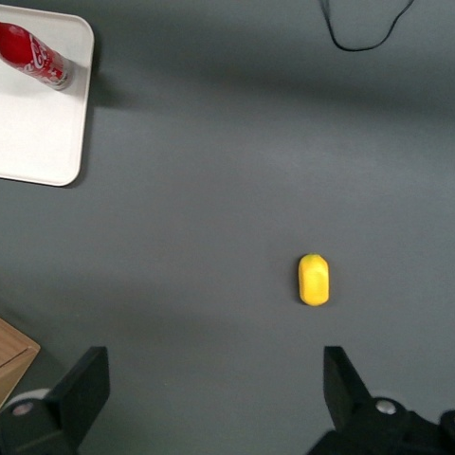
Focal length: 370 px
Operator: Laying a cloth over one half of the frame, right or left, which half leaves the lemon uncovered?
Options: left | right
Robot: left
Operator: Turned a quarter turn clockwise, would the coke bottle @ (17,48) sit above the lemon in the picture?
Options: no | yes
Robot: yes
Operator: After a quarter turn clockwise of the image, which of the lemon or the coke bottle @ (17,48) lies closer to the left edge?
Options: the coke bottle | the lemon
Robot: the lemon
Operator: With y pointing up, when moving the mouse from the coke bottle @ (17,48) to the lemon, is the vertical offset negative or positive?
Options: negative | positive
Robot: negative
